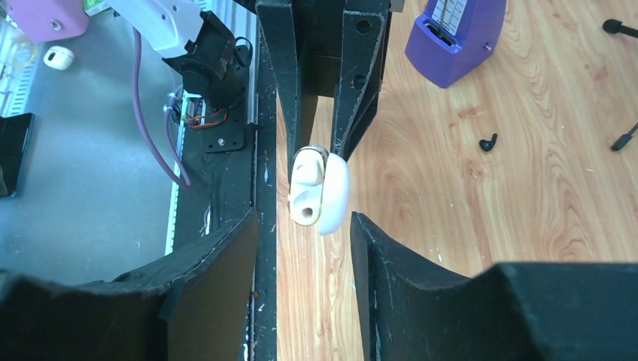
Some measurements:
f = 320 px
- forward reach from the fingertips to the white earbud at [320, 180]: 0.047 meters
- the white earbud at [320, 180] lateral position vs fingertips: 0.008 meters to the right
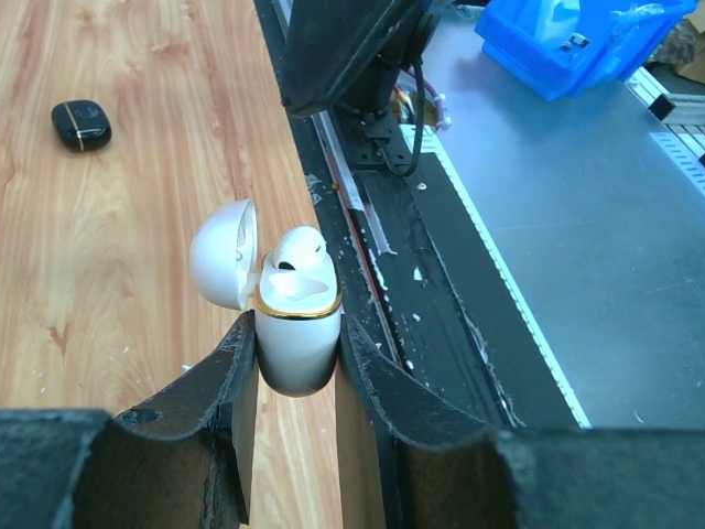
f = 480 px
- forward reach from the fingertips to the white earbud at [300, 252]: 0.011 meters
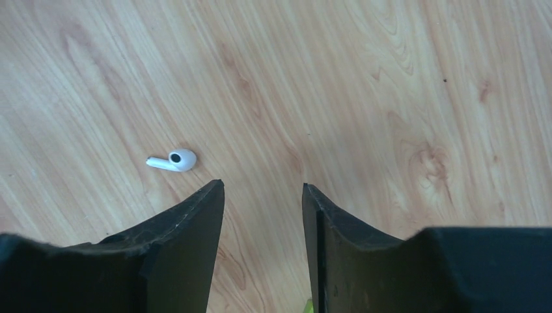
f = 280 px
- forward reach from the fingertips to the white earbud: 0.027 meters
